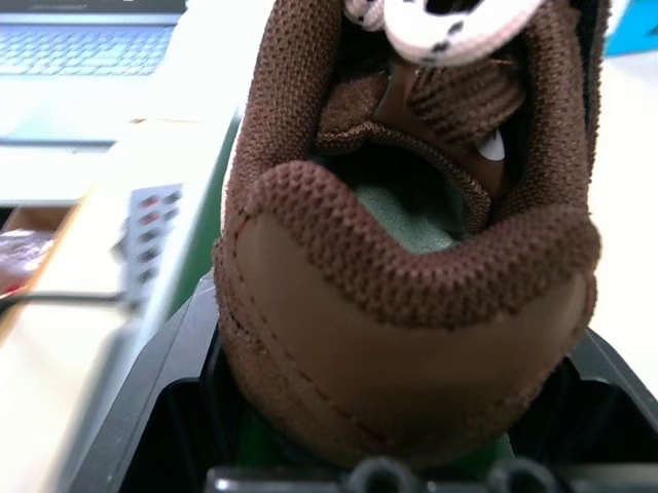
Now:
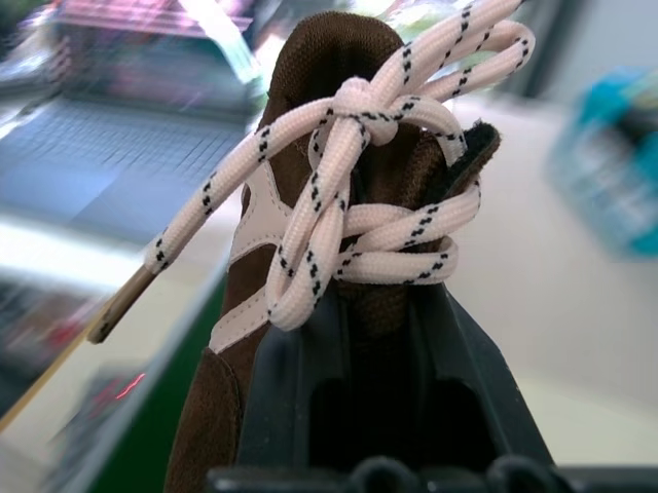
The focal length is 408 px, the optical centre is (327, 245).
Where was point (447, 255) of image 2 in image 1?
moved
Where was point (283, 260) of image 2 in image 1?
moved
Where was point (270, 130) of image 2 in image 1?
moved
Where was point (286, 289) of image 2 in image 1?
moved
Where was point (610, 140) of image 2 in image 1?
out of view
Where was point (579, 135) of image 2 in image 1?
out of view
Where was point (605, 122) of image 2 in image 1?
out of view
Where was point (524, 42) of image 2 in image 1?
out of view
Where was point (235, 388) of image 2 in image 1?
on the gripper
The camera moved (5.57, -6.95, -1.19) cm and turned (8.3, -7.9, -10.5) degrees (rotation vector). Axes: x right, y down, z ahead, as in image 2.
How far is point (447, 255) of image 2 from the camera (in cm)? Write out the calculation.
Same point in image 1: it moved, so can't triangulate
Estimated depth ≈ 6.8 cm
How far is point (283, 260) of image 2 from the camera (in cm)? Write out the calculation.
Same point in image 1: it moved, so can't triangulate
Estimated depth ≈ 6.5 cm
